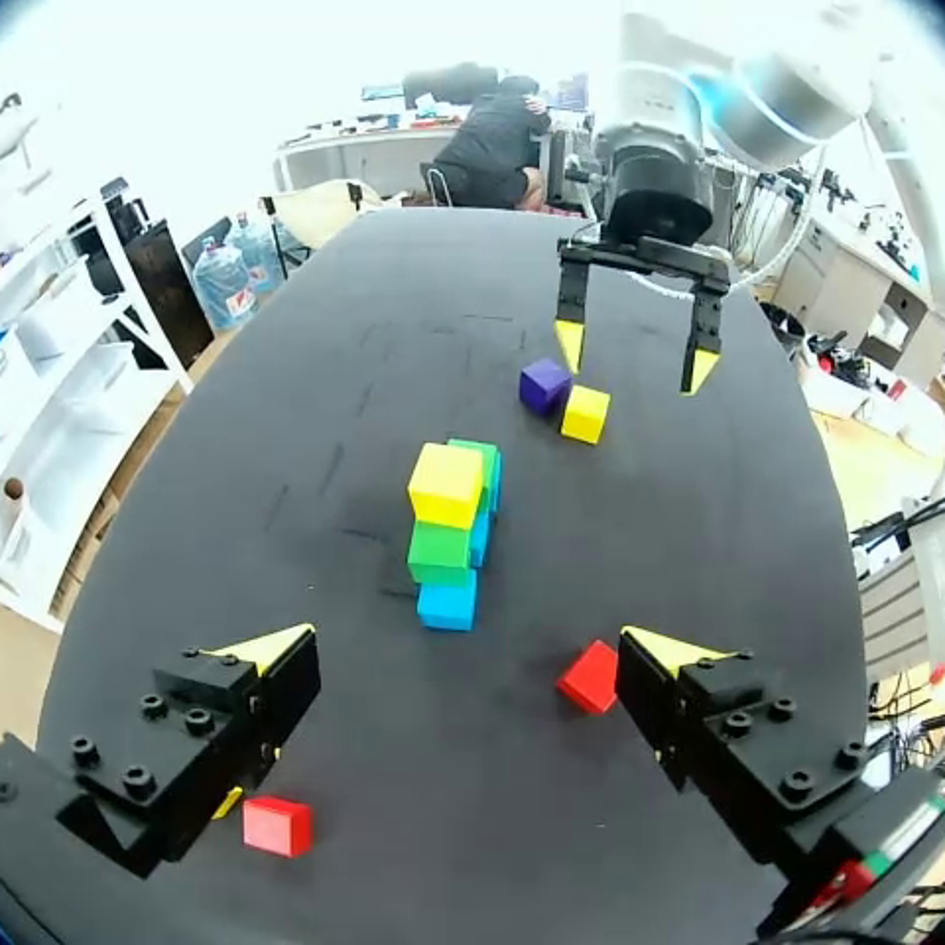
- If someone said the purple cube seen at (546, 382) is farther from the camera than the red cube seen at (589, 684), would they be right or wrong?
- Right.
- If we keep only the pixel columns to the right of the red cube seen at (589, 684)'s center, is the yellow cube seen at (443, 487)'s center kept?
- No.
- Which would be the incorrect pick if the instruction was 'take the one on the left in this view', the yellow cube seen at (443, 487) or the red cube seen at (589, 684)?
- The red cube.
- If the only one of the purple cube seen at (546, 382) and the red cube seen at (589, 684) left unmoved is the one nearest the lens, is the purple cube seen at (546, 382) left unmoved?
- No.
